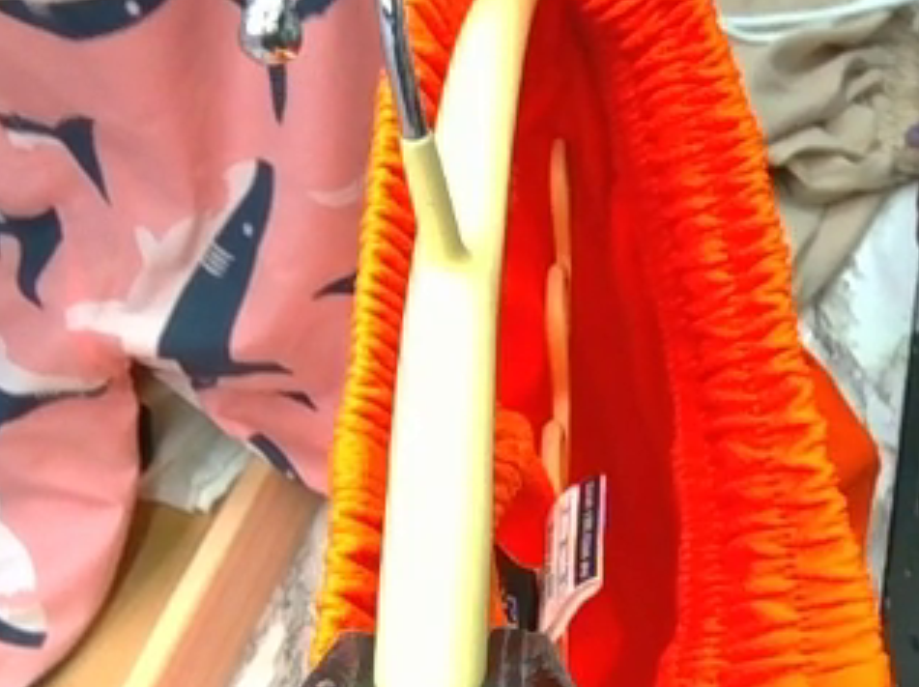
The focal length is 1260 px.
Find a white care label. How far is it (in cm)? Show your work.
Location: (575, 523)
Endpoints: (569, 623), (579, 484)
Apparent size = √((579 - 569)² + (623 - 484)²) = 139 px
True size ≈ 2.8 cm
Depth = focal length × true size / apparent size = 1260 × 2.8 / 139 = 25.4 cm
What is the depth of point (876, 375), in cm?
62.5
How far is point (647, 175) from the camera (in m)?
0.243
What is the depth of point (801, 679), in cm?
23.4
